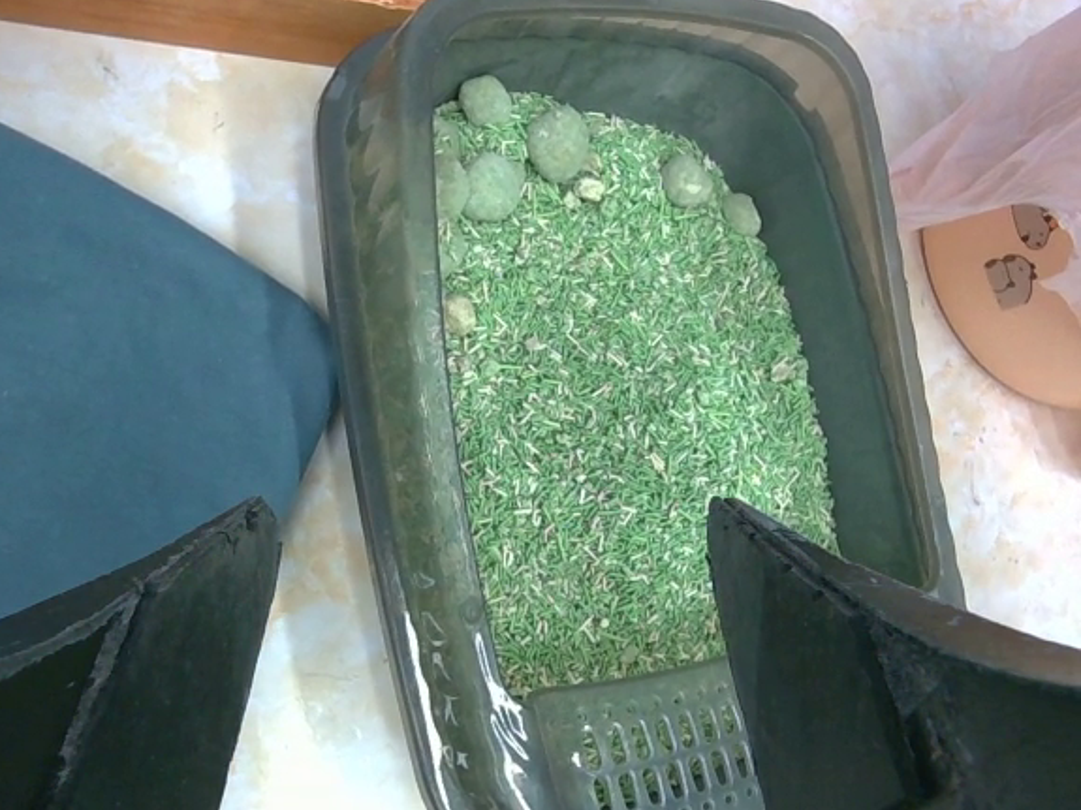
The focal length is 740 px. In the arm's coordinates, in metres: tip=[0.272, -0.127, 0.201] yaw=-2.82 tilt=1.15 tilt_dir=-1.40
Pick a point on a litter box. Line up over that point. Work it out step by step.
Litter box: at (626, 775)
Spot straight below the gripper: (401, 558)
Error right in the picture: about 0.083 m
Error up in the picture: about -0.075 m
Picture right, in the arm's axes = (cos(yaw), sin(yaw)) = (cos(-2.82), sin(-2.82)) = (-0.949, -0.316)
Picture up, in the arm's axes = (-sin(yaw), cos(yaw)) = (0.316, -0.949)
Move = error right * picture right + error up * picture up = 0.083 * (-0.949, -0.316) + (-0.075) * (0.316, -0.949) = (-0.102, 0.045) m
Target = tip + move = (0.272, -0.127) + (-0.102, 0.045) = (0.170, -0.082) m
Distance to move = sqrt((-0.102)^2 + 0.045^2) = 0.111 m
Already lined up (within 0.02 m)? 0.111 >= 0.02, so no
